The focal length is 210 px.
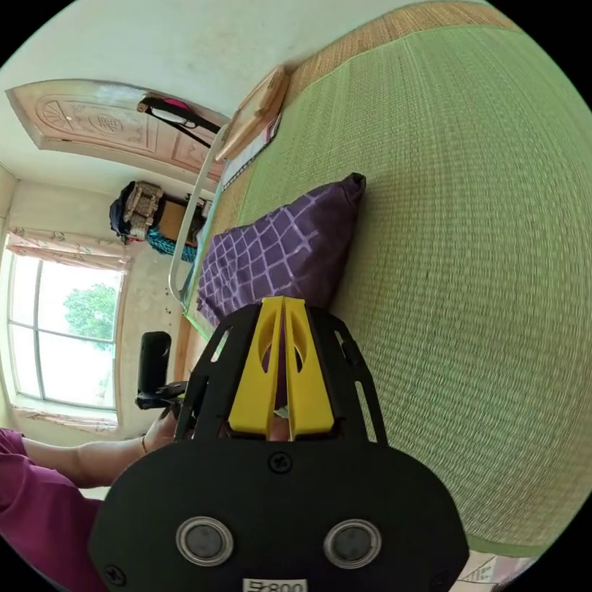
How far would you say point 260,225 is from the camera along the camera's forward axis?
0.369m

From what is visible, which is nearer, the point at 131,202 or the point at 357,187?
the point at 357,187

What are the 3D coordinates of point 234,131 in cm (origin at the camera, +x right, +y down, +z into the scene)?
(-26.9, -76.4, 75.3)

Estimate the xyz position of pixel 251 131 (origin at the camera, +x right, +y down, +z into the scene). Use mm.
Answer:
(-160, -632, 635)

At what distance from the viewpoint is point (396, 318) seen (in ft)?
0.712

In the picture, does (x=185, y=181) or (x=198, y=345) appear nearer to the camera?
(x=185, y=181)

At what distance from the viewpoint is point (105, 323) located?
8.282 ft

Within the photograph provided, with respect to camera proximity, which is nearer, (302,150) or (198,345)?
(302,150)

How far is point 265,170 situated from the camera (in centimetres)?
57.2

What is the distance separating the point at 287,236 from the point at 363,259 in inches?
4.46

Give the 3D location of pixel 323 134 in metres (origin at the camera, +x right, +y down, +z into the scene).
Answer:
(0.068, -0.366, 0.386)

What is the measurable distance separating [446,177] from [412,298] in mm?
160

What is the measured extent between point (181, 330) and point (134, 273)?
1283 millimetres

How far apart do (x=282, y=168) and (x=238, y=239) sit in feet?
0.804

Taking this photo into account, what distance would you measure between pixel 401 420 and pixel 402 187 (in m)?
0.284

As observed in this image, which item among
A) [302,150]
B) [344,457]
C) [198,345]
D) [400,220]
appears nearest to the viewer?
[344,457]

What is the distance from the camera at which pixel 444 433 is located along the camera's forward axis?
0.469 feet

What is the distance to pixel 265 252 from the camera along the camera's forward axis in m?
0.332

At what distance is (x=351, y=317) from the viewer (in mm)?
261

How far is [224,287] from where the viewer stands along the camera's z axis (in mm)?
438

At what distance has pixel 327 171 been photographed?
1.171 feet

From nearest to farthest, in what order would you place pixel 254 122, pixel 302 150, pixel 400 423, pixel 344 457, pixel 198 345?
pixel 344 457 < pixel 400 423 < pixel 302 150 < pixel 254 122 < pixel 198 345

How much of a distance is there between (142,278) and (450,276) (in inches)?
146.26
